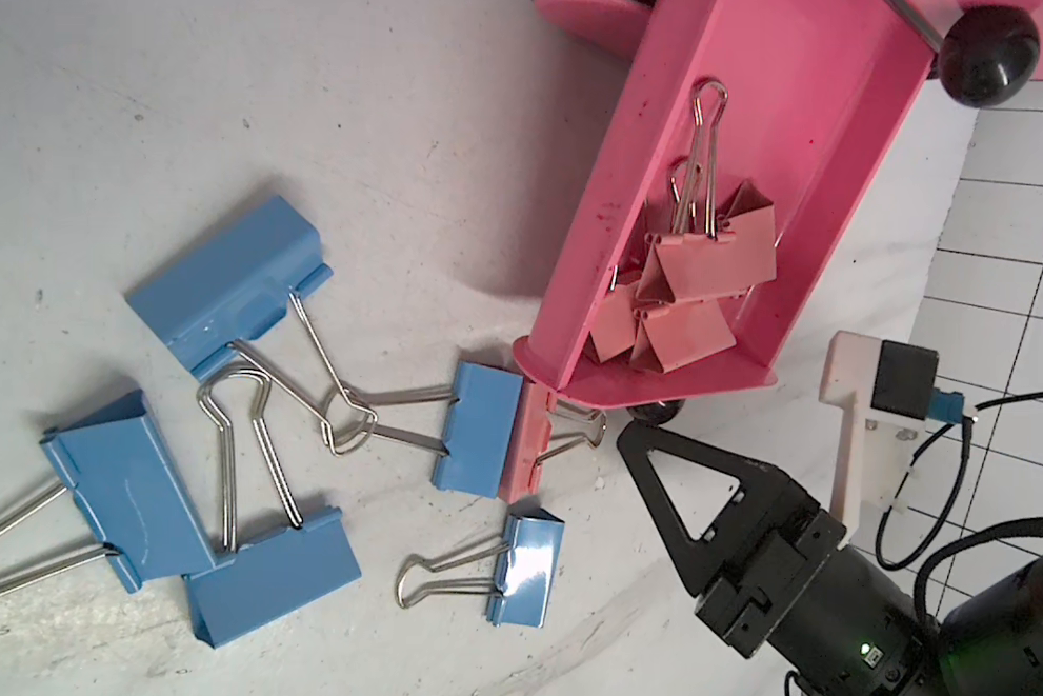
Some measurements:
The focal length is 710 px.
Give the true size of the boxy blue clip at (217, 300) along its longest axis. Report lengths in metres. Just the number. 0.051
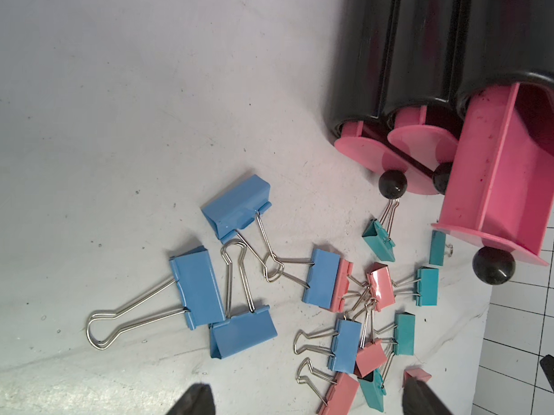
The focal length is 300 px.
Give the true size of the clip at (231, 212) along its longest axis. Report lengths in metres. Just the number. 0.054
